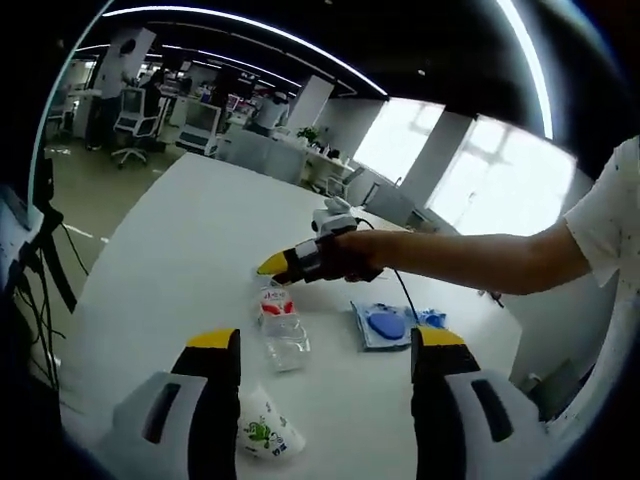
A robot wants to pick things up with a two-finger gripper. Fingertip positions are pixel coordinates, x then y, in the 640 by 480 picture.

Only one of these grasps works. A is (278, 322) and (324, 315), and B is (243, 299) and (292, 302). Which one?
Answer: B

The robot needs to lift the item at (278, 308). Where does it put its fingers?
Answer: [[247, 322], [300, 317]]

